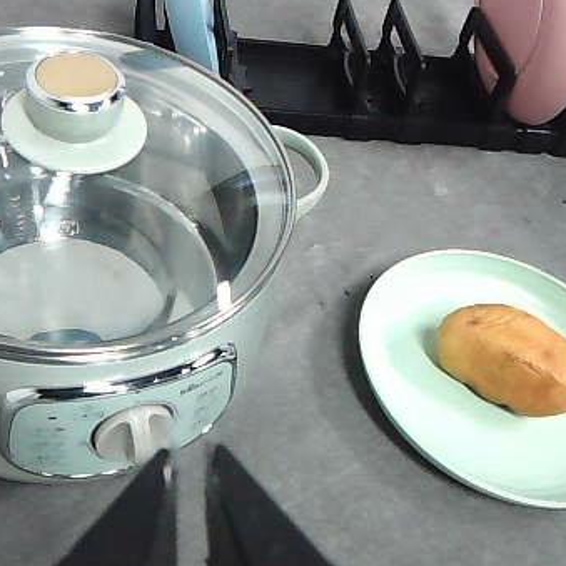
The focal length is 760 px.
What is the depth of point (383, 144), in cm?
68.6
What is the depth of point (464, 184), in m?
0.67
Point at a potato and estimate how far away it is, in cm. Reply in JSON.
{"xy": [493, 346], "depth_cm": 48.7}
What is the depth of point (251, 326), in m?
0.38
